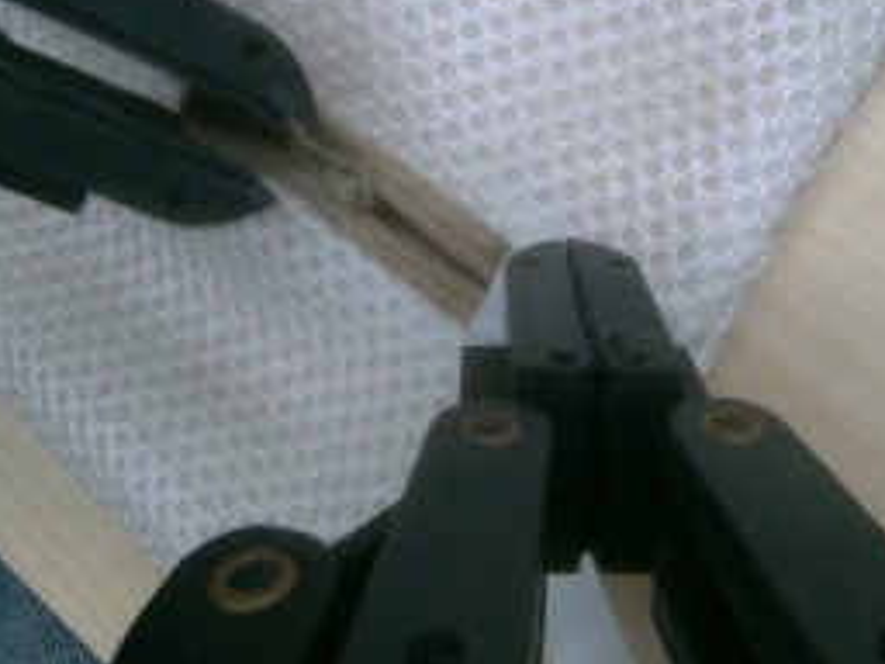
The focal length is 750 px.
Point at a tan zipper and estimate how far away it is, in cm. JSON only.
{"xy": [361, 188], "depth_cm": 11.0}
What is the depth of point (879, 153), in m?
0.10
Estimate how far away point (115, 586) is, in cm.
12.3
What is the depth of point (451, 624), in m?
0.04
